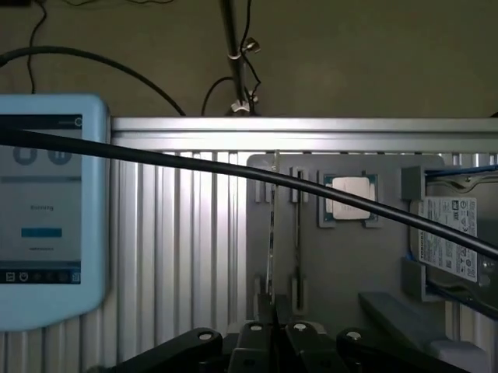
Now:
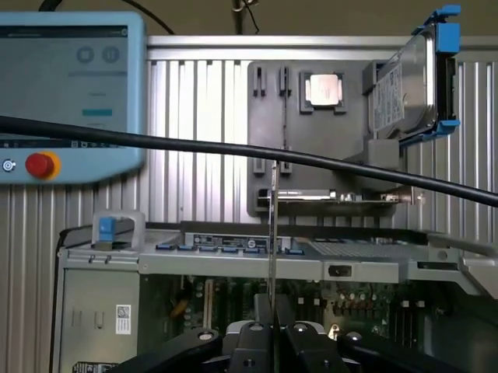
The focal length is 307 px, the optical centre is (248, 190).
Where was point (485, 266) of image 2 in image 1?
out of view
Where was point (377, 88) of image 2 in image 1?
[425, 205]
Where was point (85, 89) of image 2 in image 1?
[25, 200]
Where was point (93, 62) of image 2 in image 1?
[36, 163]
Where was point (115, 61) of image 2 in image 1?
[66, 161]
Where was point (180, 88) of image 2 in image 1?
[157, 188]
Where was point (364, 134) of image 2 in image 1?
[403, 254]
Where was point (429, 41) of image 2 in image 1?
out of view
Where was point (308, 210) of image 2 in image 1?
hidden
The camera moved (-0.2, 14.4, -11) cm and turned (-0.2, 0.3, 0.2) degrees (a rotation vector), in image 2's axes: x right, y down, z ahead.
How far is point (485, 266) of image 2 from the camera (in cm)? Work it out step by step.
Match in image 1: out of view, so can't triangulate
Estimated depth ≈ 26.2 cm
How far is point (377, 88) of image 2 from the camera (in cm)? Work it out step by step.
Match in image 1: (425, 205)
Lens distortion: small
With the camera's turn undone = (425, 205) rotated by (0.2, -0.3, -0.2) degrees = (423, 203)
Shift in y = 203 - 88 = 115 px
Pixels from centre = 203 - 190 = 13 px
Depth = (focal length × move down - pixels from centre × move ahead) / shift = (307 × 14.4 - 13 × (-11)) / 115 = (4420.8 - (-143)) / 115 = 4563.8 / 115 = 39.7 cm
